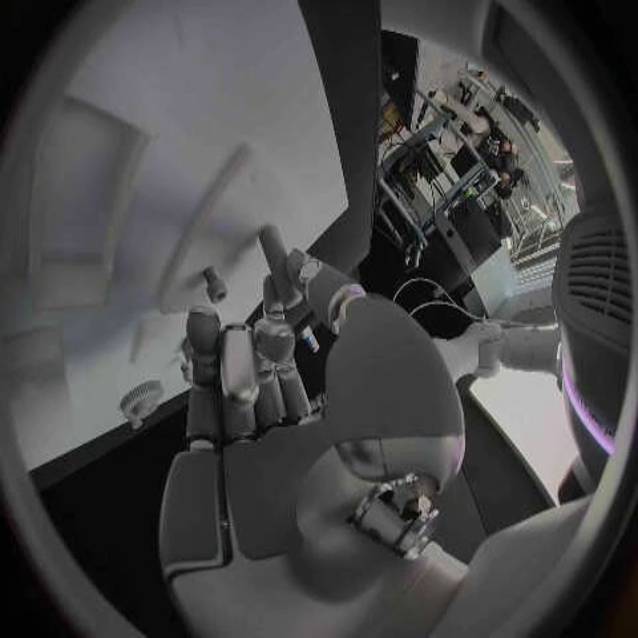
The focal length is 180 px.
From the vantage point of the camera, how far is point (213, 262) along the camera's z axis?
0.381ft

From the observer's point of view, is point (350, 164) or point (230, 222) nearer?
point (230, 222)

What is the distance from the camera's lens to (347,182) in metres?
0.178

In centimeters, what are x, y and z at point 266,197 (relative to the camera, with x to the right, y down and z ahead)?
(-3.2, -6.6, 10.9)

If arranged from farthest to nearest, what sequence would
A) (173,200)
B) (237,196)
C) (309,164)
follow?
(309,164), (237,196), (173,200)

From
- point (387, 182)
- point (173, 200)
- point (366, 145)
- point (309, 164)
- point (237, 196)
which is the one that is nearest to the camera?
point (173, 200)

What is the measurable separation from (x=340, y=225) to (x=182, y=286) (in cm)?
22.2

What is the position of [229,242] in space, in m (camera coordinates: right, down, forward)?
(-0.060, -0.043, 0.115)

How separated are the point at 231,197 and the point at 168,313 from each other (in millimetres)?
88

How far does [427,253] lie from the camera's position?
979 millimetres

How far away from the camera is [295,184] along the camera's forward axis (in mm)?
122

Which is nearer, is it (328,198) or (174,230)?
(174,230)

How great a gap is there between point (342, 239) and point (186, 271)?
272 mm

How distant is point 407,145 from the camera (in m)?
0.733

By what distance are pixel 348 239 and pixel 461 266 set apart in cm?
87.8

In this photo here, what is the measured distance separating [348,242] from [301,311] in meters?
0.259

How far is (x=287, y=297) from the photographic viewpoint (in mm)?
121

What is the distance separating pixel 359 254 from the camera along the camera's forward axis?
531 mm

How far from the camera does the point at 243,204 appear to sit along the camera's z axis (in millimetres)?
98

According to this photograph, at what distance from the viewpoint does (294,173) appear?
0.370ft

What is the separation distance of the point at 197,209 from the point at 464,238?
47.48 inches

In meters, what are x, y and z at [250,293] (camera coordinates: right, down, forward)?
(-0.078, -0.025, 0.211)

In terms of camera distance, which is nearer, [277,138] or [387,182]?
[277,138]
